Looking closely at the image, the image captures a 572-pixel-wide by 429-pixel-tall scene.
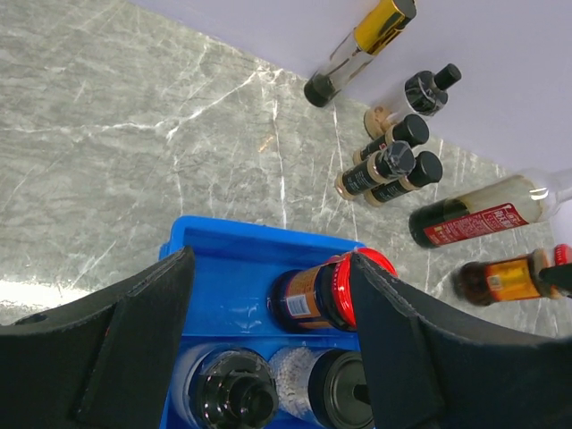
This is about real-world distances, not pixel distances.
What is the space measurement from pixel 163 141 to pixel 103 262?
0.141 m

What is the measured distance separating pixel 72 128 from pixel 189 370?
0.844ft

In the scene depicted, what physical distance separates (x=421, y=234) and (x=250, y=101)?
30.2 cm

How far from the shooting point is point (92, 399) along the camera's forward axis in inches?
2.89

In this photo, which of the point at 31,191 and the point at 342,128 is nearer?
the point at 31,191

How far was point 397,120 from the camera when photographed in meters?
0.505

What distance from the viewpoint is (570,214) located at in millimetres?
769

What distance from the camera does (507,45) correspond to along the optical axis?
1.433ft

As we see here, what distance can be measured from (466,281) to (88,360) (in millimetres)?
567

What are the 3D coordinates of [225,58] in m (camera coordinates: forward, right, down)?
(0.449, -0.076, -0.204)

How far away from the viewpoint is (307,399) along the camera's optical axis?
28.4 centimetres

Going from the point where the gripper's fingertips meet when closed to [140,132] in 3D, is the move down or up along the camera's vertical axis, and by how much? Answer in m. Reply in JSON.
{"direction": "up", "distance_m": 0.107}

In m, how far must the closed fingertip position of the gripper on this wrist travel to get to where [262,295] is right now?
0.238

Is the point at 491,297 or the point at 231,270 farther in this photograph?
the point at 491,297

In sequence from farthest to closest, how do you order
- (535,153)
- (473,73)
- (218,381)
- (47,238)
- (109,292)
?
1. (535,153)
2. (473,73)
3. (47,238)
4. (218,381)
5. (109,292)

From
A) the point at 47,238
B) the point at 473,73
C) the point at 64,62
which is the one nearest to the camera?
the point at 47,238

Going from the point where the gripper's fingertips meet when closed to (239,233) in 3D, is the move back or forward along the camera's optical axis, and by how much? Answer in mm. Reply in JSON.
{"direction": "forward", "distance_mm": 148}

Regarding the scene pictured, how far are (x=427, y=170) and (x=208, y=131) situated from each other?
261 mm

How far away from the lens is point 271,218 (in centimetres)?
41.5

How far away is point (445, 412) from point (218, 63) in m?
0.455

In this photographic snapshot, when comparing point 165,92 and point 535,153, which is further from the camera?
point 535,153

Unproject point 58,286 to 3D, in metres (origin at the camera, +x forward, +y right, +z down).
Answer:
(0.297, -0.194, 0.060)

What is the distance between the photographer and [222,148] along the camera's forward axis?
1.346 ft

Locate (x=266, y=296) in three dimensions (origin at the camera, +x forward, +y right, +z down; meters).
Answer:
(0.379, -0.019, 0.086)

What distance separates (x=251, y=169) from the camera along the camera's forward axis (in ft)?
1.382

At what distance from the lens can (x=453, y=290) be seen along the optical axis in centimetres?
53.1

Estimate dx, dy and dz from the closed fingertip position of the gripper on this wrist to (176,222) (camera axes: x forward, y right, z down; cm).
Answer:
(12.4, -7.9, -1.3)
